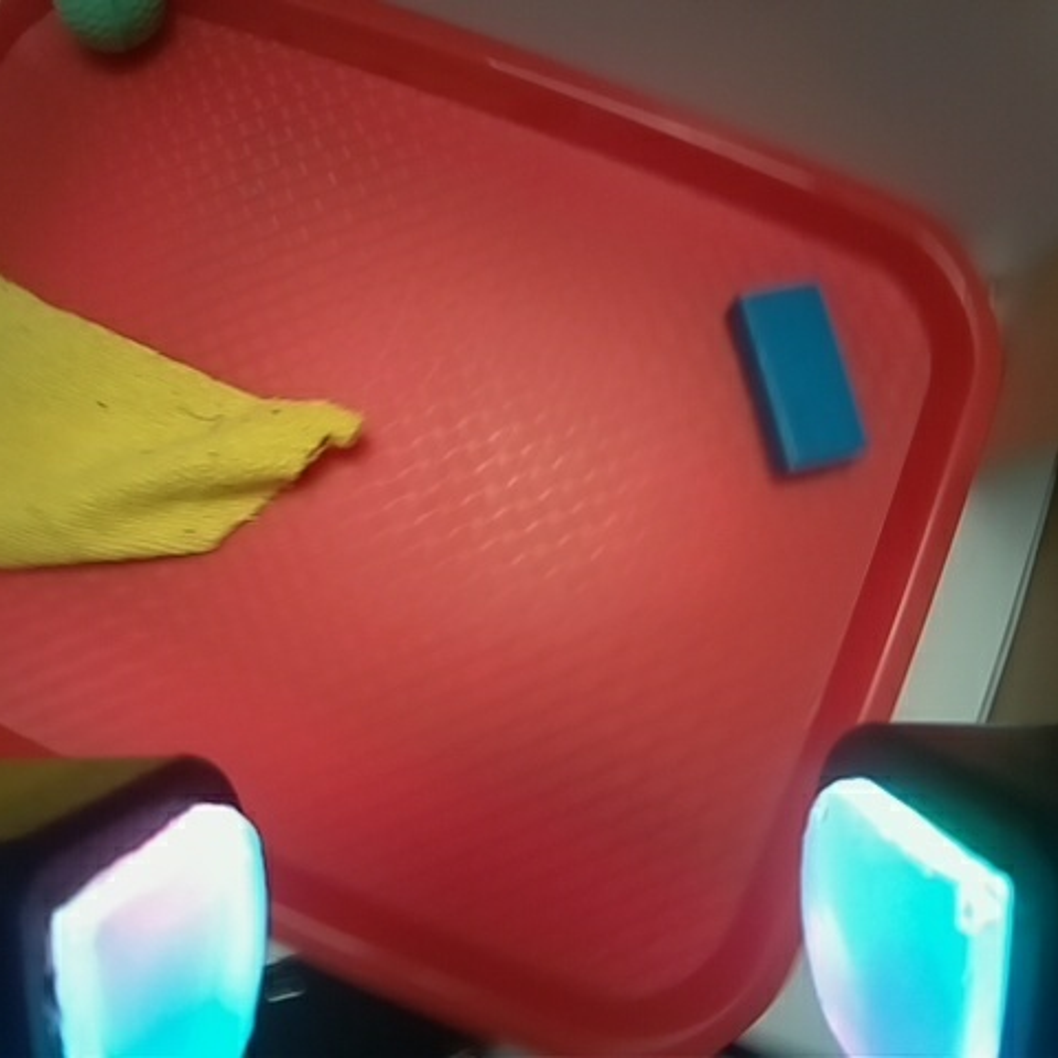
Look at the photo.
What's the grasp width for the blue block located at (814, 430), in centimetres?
roughly 4.0 centimetres

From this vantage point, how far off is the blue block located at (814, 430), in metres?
It's roughly 0.287 metres from the lens.

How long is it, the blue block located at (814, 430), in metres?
0.074 metres, roughly.

